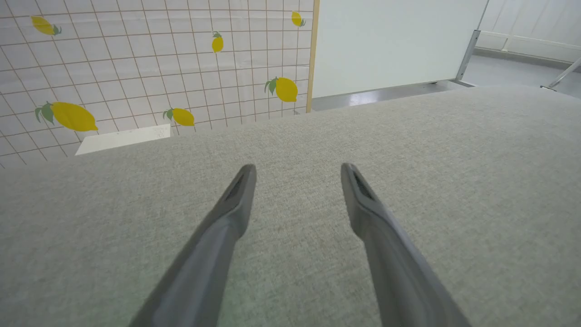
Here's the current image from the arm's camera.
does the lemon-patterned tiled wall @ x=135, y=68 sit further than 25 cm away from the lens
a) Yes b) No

a

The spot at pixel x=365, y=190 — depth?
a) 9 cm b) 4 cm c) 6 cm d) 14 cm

a

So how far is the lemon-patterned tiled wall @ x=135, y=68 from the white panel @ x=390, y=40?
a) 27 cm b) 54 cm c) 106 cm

c

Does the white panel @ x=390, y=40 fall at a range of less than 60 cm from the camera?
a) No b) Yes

a

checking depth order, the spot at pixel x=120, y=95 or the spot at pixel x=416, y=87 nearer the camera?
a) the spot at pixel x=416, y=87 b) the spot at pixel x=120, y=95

b

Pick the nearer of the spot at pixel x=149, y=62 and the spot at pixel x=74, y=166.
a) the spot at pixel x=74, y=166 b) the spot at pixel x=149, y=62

a

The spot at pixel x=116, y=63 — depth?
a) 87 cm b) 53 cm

b

